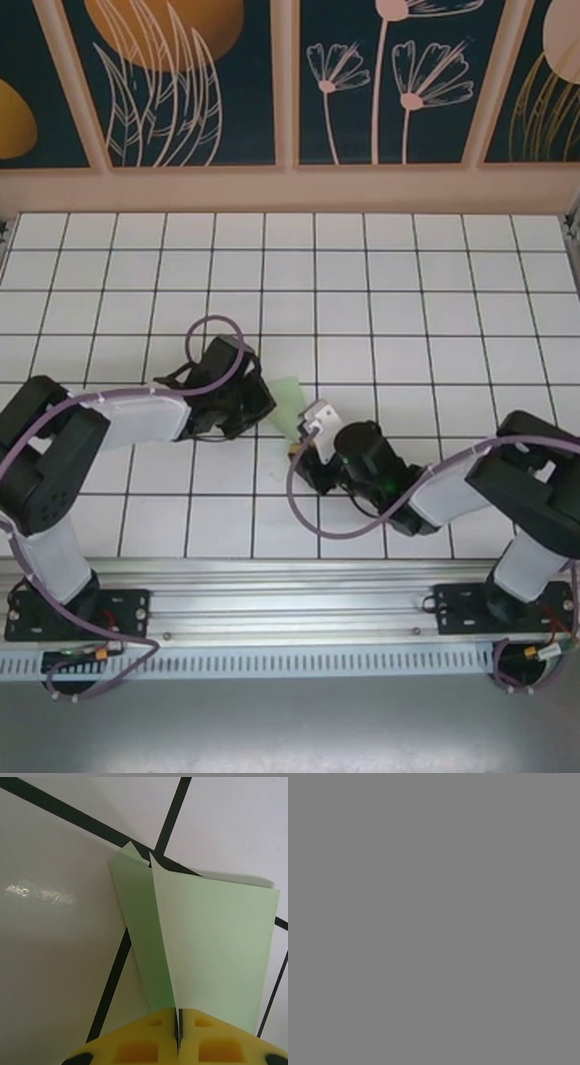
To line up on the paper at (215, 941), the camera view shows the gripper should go up.
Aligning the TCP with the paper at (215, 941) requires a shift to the right.
